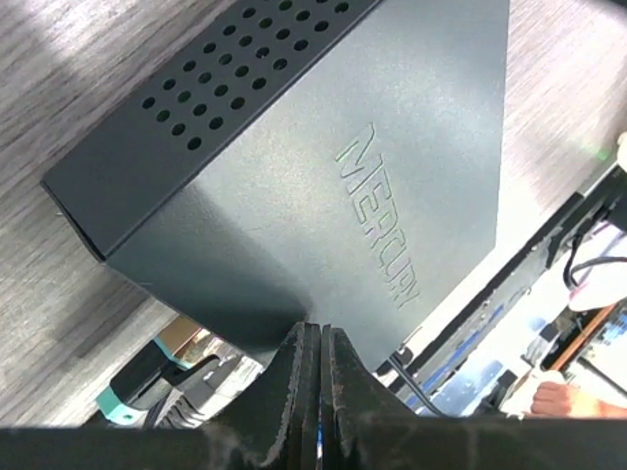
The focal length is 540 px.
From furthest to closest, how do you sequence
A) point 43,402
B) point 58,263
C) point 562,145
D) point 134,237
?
1. point 562,145
2. point 43,402
3. point 58,263
4. point 134,237

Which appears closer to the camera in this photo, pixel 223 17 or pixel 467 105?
pixel 223 17

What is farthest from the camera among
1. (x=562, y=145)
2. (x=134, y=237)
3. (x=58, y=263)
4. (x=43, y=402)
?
(x=562, y=145)

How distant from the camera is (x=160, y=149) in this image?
0.092 metres

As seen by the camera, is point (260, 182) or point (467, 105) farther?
point (467, 105)

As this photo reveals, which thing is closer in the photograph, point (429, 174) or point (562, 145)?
point (429, 174)

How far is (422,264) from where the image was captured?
181 mm

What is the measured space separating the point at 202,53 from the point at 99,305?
0.209 feet

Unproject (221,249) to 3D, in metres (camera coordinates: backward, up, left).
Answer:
(-0.104, -0.003, 0.018)

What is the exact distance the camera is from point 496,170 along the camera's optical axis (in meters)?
0.174

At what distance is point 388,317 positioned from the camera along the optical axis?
0.614ft

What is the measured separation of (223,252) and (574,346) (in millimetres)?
3038

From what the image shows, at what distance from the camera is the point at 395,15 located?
0.098m

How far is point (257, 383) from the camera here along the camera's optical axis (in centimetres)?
9.5

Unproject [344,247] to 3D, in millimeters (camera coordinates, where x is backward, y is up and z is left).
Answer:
(-137, -3, -8)

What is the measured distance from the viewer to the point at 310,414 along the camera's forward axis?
84 mm

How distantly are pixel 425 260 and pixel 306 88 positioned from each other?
100mm

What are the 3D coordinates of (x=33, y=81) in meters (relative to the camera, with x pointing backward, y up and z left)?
(-0.085, 0.024, 0.044)

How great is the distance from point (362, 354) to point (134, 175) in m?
0.123

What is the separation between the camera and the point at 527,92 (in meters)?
0.232

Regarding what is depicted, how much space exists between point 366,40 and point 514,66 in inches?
5.22

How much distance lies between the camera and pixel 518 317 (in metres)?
0.620

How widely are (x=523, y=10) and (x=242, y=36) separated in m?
0.128
